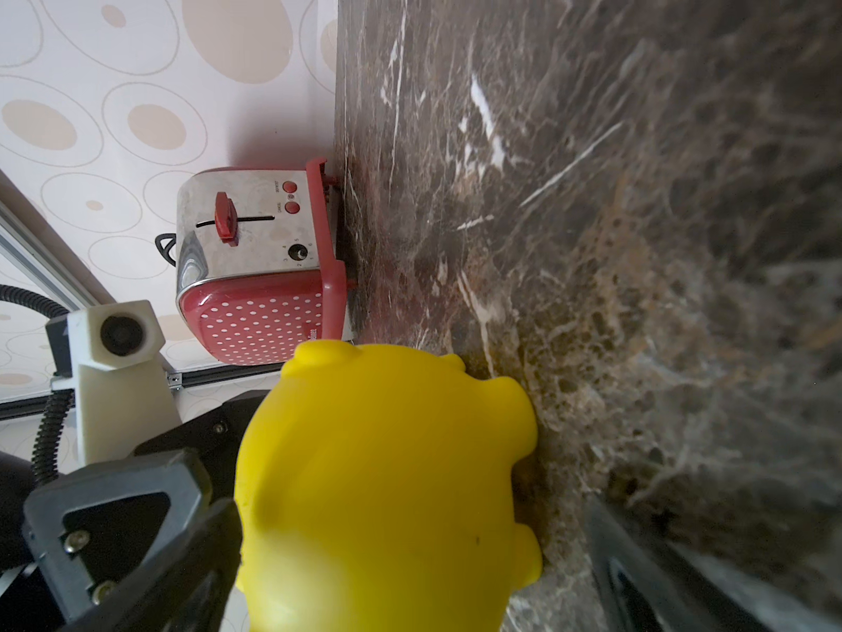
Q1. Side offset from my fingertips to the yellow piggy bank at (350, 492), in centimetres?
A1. Roughly 1.9 centimetres left for the yellow piggy bank at (350, 492).

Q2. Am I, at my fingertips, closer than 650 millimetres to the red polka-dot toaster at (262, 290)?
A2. Yes

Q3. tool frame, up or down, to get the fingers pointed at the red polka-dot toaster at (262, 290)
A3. For pointing at the red polka-dot toaster at (262, 290), the required vertical shift in the gripper's own frame is down.

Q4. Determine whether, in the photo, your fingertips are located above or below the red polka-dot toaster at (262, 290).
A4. The fingertips appear below the red polka-dot toaster at (262, 290) in the photo.

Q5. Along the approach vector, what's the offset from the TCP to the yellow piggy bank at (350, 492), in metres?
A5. 0.006 metres forward.

